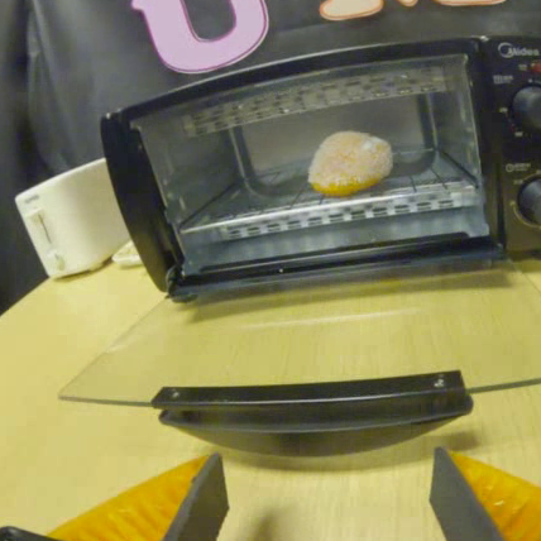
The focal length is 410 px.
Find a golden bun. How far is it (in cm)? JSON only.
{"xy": [349, 163], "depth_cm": 32.3}
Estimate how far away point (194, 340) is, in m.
0.300
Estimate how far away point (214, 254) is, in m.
0.338
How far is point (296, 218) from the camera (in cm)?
32.1
